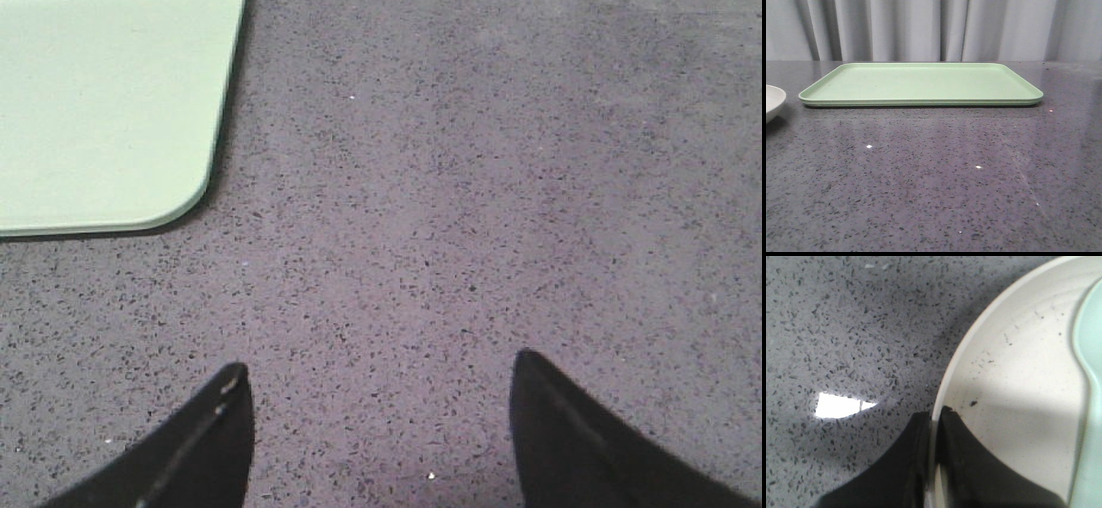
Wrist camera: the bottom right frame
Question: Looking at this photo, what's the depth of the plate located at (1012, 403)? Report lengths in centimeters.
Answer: I'd say 14.5 centimeters.

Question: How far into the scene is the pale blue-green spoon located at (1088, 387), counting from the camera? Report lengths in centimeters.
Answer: I'd say 14.7 centimeters.

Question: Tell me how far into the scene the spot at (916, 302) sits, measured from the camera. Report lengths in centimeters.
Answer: Roughly 13.8 centimeters.

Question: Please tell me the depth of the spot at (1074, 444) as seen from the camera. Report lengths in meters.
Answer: It's roughly 0.150 meters from the lens.

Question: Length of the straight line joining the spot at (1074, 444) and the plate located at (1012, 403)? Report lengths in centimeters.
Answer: Estimated: 4.4 centimeters.

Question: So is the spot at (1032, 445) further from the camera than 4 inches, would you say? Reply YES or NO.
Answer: YES.

